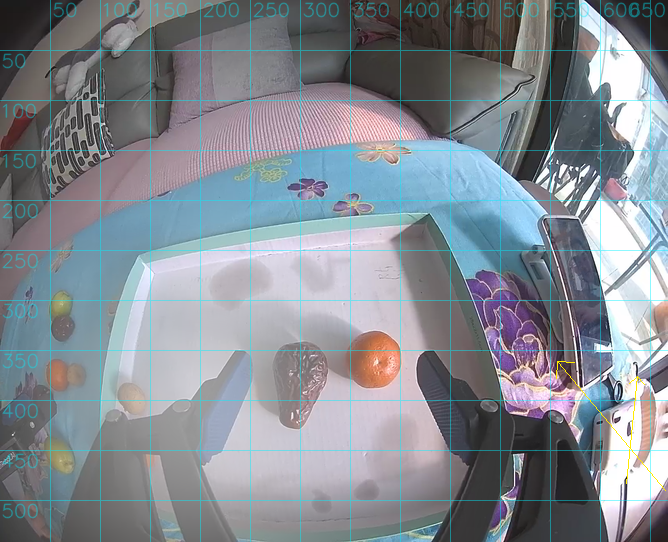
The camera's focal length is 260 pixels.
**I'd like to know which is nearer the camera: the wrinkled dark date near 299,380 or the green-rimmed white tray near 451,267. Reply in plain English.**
The wrinkled dark date is closest.

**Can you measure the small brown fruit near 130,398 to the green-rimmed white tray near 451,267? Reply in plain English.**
About 276 mm.

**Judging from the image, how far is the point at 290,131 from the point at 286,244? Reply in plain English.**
Roughly 292 mm.

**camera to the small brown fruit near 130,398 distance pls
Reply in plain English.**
Maybe 138 mm.

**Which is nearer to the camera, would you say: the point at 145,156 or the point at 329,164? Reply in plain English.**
The point at 329,164.

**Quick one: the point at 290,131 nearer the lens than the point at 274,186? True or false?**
false

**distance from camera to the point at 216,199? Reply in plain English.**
I'd estimate 292 mm.

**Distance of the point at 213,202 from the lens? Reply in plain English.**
289 mm or so.

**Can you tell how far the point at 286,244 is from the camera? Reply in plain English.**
Around 225 mm.

